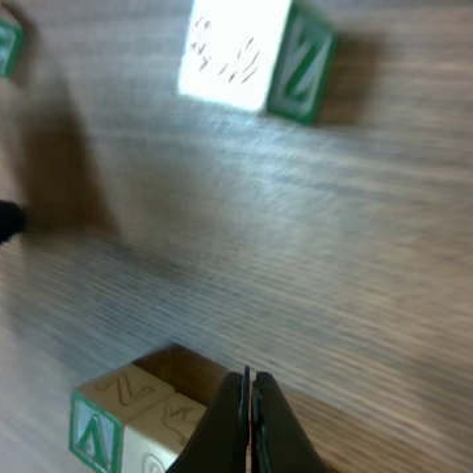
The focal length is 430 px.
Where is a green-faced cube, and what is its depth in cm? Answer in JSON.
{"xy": [260, 44], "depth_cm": 10.7}
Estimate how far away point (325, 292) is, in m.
0.138
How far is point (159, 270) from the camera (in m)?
0.176
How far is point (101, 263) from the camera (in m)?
0.196
